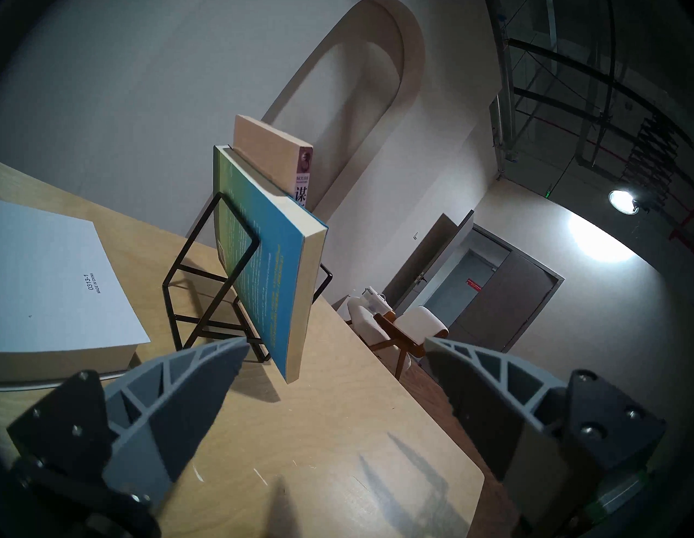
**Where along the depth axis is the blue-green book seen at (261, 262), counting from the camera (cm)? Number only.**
23.1

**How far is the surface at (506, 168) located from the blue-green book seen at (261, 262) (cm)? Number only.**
467.2

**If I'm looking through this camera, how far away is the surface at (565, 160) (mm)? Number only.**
4156

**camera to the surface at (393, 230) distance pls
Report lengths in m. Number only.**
2.423

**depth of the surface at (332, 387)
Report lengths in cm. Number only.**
37.6

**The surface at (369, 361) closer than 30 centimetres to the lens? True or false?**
False.

